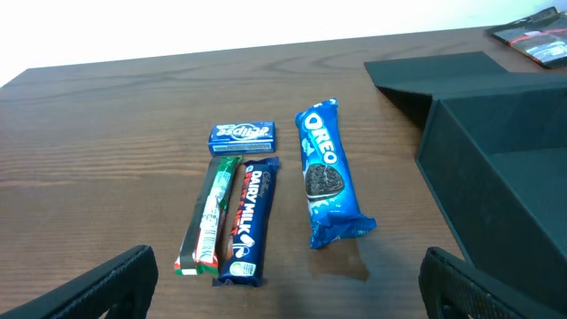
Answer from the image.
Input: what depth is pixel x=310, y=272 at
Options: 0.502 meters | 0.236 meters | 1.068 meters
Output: 0.236 meters
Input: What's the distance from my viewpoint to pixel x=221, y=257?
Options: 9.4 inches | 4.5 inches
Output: 9.4 inches
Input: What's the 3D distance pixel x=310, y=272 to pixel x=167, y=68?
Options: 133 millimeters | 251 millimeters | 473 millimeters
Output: 473 millimeters
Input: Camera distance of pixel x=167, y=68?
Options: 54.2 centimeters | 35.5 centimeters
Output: 54.2 centimeters
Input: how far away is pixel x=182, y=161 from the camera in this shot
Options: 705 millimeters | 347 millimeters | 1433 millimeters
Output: 347 millimeters
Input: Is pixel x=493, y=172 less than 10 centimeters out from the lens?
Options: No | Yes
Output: No
